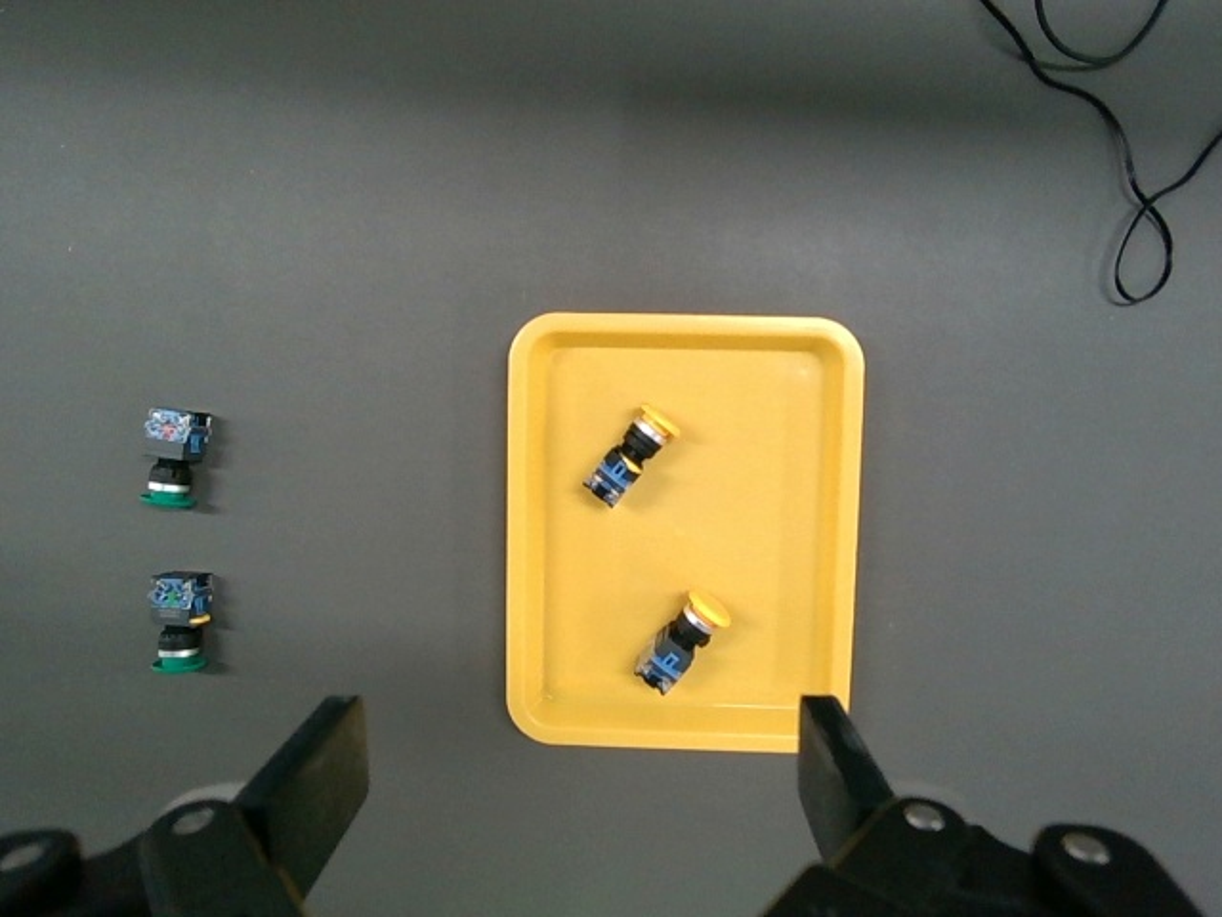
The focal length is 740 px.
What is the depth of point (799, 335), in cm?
56.1
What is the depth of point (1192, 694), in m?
0.586
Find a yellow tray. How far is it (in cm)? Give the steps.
Position in the image: (739, 514)
Endpoints: (678, 747), (687, 316)
Size in pixels = √((687 - 678)² + (747 - 316)²) = 431 px
Real size ≈ 33.6 cm
Distance = focal length × real size / size in pixels = 740 × 33.6 / 431 = 57.7 cm
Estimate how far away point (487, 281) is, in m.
0.585
